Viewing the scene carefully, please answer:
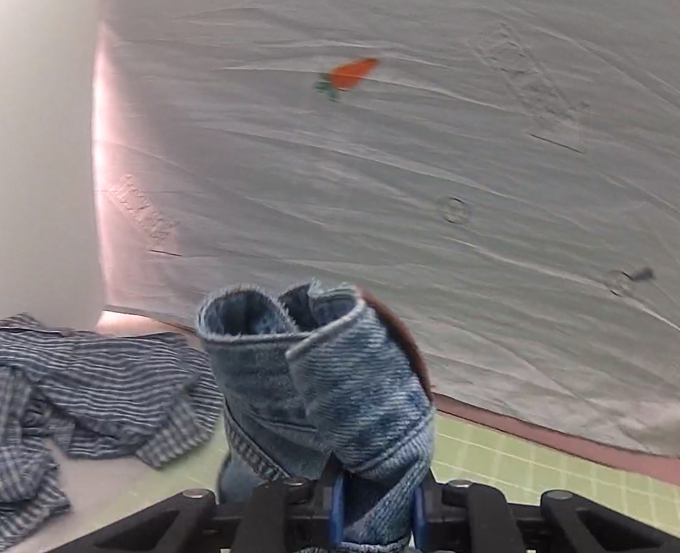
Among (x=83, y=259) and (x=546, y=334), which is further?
(x=83, y=259)

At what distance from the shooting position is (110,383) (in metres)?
0.437

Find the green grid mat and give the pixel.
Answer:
(593, 491)

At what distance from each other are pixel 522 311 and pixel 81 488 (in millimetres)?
473

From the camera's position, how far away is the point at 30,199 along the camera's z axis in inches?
18.73

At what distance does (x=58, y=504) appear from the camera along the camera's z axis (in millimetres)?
292

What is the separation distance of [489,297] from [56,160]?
56.4cm

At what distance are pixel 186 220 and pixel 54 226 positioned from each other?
0.186 meters

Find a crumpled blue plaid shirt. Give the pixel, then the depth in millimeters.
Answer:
[15,406], 362 millimeters

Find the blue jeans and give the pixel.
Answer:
(319, 375)

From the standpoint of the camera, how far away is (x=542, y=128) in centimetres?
38.8

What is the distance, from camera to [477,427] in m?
0.472

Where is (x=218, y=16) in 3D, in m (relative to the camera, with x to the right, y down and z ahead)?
(-0.147, -0.313, 0.467)

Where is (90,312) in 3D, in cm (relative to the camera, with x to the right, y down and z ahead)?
(-36.6, 3.8, 59.6)

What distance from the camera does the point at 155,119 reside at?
549mm

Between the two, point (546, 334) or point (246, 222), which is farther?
point (246, 222)

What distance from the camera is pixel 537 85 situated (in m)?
0.374

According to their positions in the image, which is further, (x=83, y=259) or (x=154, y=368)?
(x=83, y=259)

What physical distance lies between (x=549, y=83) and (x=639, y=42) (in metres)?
0.102

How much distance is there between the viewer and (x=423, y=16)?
0.391 meters
